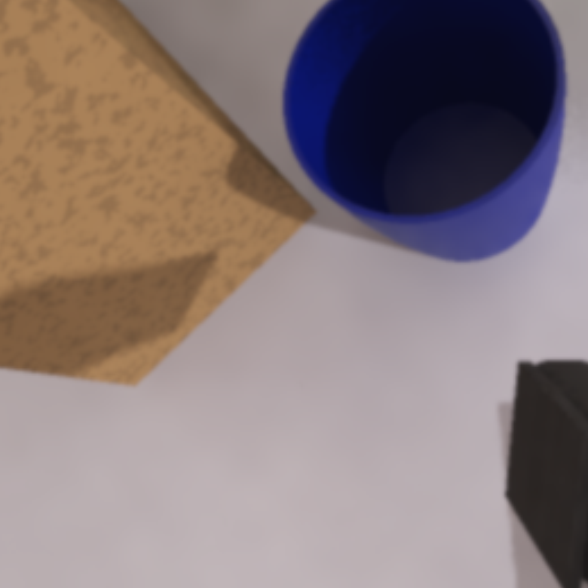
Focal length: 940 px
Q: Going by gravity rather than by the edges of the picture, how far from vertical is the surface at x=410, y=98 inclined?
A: ~6 deg
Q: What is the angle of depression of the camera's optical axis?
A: ~71 deg
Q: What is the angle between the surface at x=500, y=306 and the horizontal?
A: ~0 deg
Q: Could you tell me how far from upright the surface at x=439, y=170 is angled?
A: ~90 deg
